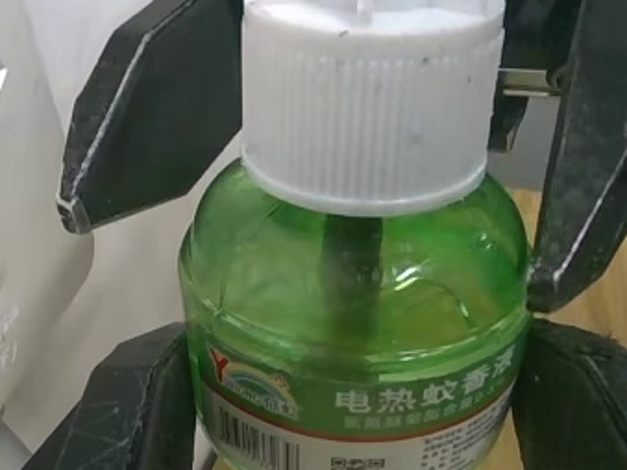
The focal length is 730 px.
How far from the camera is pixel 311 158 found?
7.1 centimetres

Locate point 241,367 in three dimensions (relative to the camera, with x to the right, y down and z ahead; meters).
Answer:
(-0.008, 0.014, 0.077)

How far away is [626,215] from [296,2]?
0.141 feet

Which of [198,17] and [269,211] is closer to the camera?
[269,211]

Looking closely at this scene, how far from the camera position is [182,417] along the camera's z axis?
8.3 cm

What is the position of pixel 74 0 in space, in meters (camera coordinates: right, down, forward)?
(-0.068, -0.067, 0.208)

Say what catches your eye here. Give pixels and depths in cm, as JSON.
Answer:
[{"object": "white ribbed cap", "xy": [376, 98], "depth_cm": 6.6}, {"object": "green liquid bottle", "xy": [348, 343], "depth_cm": 7.4}]

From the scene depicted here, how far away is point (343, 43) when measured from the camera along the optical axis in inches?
2.54

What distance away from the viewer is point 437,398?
7.7 centimetres

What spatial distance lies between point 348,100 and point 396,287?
2.0cm

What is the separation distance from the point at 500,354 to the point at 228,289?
3.0cm

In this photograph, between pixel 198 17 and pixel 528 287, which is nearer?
pixel 528 287

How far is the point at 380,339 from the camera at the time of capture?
0.242 feet

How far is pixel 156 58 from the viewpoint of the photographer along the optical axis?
11.1 cm

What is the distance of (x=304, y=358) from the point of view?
0.075m

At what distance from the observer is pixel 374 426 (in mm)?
79
